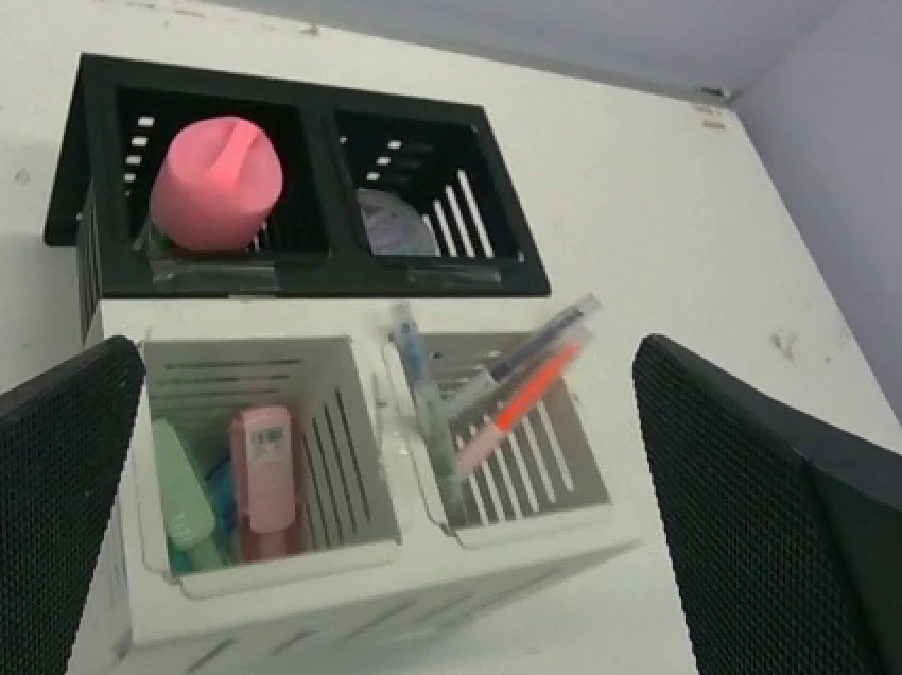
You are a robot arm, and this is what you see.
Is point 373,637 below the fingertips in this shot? yes
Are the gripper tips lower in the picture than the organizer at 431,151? yes
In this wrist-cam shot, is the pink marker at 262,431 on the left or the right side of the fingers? left
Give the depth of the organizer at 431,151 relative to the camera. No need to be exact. 405 mm
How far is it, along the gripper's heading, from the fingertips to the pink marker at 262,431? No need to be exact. 85 mm
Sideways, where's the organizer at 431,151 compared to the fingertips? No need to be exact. right by 14 mm
